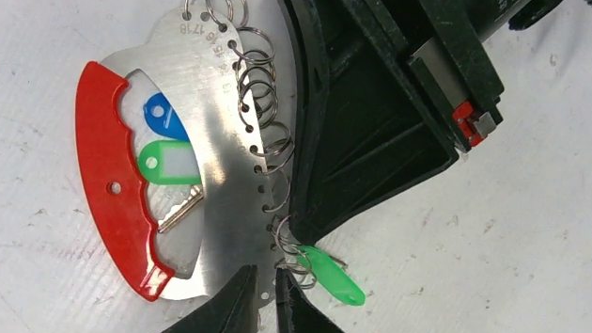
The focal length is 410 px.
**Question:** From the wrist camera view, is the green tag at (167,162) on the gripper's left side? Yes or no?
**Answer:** Yes

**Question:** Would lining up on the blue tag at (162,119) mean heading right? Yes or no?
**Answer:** No

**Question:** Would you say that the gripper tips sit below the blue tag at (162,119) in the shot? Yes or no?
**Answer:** Yes.

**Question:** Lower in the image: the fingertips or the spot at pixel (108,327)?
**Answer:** In the image, the spot at pixel (108,327) appears lower than the fingertips.

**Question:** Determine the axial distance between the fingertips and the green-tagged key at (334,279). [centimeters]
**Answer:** Estimated 3.8 cm.

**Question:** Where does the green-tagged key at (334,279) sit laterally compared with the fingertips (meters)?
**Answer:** Estimate: 0.034 m to the right.

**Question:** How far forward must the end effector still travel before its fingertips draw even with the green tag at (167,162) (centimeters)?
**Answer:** About 7.1 cm along the axis.

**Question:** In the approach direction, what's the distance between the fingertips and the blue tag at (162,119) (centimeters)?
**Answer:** The blue tag at (162,119): 8.3 cm.

